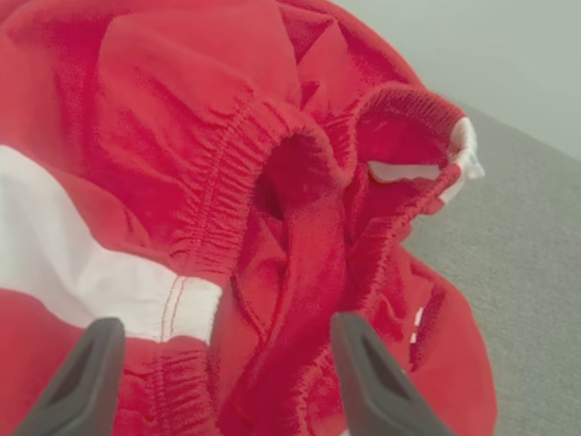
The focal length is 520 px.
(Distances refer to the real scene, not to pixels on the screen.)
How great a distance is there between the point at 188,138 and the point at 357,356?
3.28 inches

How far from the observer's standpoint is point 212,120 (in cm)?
14.4

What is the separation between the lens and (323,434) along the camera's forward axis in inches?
6.51

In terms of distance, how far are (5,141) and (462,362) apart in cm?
18.4

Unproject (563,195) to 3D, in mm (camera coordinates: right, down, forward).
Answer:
(197, -15, 402)

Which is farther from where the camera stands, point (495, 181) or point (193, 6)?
point (495, 181)

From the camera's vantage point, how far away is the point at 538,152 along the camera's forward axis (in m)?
0.44

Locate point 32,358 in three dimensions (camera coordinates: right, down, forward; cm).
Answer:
(-5.9, 3.2, 11.2)

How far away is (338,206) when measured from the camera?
0.620ft

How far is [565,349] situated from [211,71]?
0.25m

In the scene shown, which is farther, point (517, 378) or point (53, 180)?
point (517, 378)

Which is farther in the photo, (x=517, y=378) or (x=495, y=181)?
(x=495, y=181)

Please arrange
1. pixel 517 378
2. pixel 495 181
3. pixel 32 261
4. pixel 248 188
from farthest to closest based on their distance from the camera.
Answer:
1. pixel 495 181
2. pixel 517 378
3. pixel 248 188
4. pixel 32 261

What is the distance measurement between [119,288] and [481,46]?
0.56m

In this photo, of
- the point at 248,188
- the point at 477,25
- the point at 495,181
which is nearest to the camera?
the point at 248,188

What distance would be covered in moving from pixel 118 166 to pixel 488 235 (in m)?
0.24

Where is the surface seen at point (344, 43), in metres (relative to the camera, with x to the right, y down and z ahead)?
(0.021, -0.070, 0.227)

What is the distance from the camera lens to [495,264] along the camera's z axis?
310 mm

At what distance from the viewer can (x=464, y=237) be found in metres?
0.31

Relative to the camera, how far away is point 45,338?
116 millimetres

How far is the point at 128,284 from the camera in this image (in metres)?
0.13

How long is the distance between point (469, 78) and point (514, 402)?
454 mm

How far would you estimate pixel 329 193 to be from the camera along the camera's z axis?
17.8 cm
